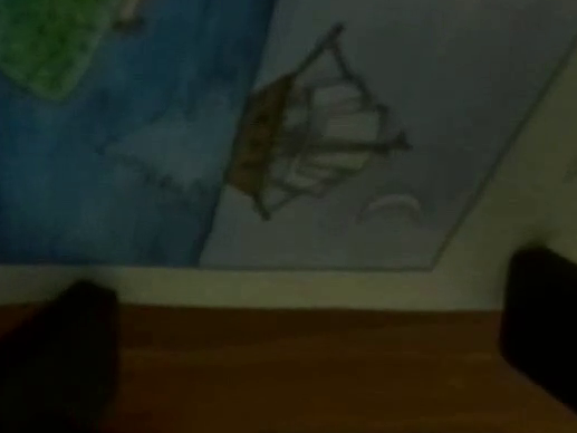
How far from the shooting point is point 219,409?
20.3cm

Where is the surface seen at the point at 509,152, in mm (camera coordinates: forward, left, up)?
(145, -36, 11)

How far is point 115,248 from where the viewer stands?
134mm

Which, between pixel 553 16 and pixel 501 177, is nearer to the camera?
pixel 553 16

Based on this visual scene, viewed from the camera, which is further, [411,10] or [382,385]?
[382,385]

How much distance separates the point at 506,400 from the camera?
0.769 ft

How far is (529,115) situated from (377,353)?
0.08m

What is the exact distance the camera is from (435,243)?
0.16m

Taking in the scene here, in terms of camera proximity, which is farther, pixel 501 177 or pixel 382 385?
pixel 382 385

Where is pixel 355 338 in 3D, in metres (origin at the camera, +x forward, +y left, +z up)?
(0.197, -0.015, -0.028)

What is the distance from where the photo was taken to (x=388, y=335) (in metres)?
0.20

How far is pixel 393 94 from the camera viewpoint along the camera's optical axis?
129 millimetres

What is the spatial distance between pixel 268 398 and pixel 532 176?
0.09m

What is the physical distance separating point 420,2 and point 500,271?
0.217 ft

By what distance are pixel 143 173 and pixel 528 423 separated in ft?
0.53

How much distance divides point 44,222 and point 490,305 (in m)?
0.09

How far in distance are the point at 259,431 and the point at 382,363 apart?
36mm

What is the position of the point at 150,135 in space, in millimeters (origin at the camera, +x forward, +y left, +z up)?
(120, 21, 12)

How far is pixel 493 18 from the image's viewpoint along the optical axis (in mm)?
124

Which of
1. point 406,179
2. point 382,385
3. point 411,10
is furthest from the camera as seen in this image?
point 382,385

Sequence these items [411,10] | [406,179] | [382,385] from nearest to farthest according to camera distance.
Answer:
[411,10]
[406,179]
[382,385]

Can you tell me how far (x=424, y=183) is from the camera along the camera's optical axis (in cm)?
14.4

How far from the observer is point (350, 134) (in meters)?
0.13
